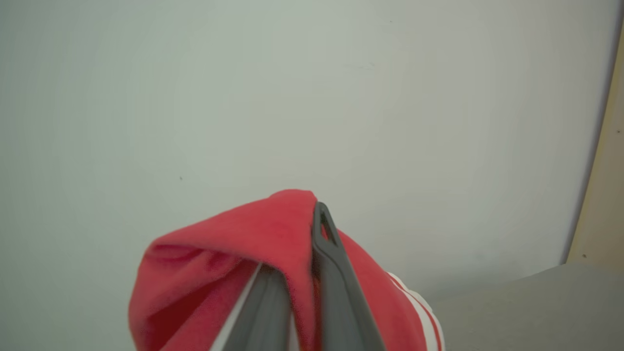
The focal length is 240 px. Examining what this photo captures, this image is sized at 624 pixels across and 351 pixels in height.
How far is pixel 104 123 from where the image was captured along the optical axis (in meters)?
0.434

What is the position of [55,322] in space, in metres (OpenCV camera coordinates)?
(-0.565, 0.283, 0.491)

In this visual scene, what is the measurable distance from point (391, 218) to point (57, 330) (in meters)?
0.812

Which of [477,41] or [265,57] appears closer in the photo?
[265,57]

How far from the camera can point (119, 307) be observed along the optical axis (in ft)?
1.689

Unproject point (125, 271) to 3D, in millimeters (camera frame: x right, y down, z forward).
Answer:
(-399, 164, 501)

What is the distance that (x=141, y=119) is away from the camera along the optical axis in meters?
0.446

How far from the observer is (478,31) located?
53.2 centimetres

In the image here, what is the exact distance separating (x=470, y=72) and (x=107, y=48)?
754 millimetres

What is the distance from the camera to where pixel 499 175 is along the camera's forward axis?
64.4cm

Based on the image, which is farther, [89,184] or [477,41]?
[477,41]

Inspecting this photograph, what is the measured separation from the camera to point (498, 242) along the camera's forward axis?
70.1cm

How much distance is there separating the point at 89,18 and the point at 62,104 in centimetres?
16.0

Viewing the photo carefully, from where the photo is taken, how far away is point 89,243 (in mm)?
474

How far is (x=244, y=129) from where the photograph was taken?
48.9cm

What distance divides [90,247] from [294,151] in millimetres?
466

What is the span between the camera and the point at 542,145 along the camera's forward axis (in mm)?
653

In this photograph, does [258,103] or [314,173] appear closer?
[258,103]

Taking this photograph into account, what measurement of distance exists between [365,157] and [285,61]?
0.265 m

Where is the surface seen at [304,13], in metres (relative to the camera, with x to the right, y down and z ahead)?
(-0.014, -0.353, 0.459)

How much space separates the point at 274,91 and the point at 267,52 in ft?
0.238
